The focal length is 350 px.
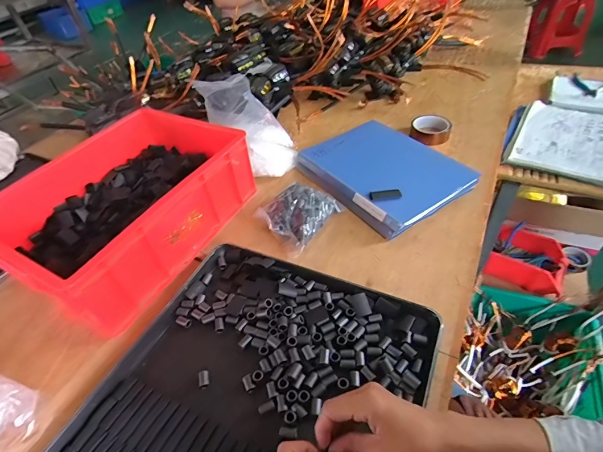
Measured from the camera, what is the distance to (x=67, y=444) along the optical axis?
43.3 cm

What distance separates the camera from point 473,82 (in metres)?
1.018

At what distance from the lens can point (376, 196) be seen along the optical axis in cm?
66.2

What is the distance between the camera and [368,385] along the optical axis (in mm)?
360

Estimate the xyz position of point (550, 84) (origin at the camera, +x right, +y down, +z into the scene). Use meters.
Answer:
(0.817, -0.463, 1.149)

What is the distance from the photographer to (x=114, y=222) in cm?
66.1

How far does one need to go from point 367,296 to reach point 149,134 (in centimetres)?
59.3

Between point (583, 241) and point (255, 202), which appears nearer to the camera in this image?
point (255, 202)

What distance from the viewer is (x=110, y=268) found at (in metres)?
0.498

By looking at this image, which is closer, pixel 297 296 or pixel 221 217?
pixel 297 296

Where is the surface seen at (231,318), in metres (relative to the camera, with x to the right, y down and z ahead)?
(-0.106, 0.141, 0.534)

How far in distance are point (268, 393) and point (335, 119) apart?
745 millimetres

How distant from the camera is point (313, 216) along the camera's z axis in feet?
2.123

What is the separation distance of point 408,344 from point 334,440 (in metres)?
0.176

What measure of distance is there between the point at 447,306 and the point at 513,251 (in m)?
0.852

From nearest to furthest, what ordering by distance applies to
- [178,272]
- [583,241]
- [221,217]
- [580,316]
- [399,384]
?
1. [399,384]
2. [178,272]
3. [221,217]
4. [580,316]
5. [583,241]

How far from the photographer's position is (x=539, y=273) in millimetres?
1088

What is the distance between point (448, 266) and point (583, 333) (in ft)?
2.459

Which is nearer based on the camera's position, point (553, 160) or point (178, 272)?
point (178, 272)

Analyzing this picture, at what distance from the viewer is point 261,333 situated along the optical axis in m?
0.513

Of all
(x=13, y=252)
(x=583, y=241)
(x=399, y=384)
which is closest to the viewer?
(x=399, y=384)

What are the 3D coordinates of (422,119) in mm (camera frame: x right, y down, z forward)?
(300, -264, 867)

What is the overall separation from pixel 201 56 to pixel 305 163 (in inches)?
26.34
